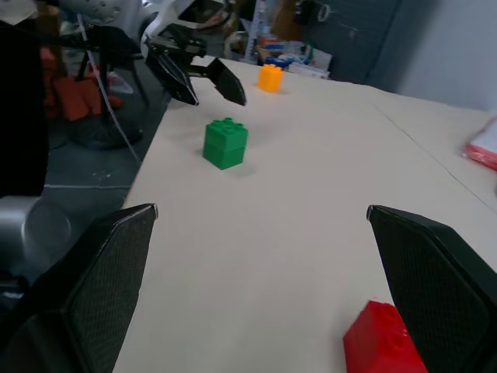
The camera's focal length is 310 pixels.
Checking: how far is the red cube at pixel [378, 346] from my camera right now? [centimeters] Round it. 14 centimeters
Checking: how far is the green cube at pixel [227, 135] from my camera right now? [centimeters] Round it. 29 centimeters
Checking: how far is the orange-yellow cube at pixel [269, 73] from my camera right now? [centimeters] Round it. 53 centimeters
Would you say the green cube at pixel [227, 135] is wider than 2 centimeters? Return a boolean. True
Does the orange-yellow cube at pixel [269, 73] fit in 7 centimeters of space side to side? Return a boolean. True
